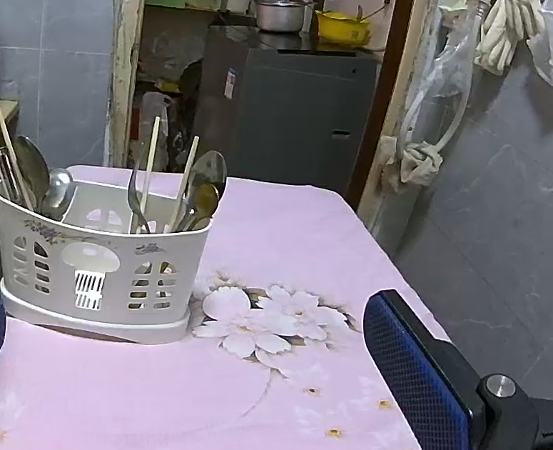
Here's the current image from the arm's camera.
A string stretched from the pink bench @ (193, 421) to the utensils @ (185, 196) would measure 19.5 cm.
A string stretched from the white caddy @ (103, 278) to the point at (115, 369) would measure 8.7 cm.
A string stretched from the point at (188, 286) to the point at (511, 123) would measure 85.0 cm.
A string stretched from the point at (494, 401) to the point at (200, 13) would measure 222.3 cm.
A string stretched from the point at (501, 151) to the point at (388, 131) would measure 33.2 cm.
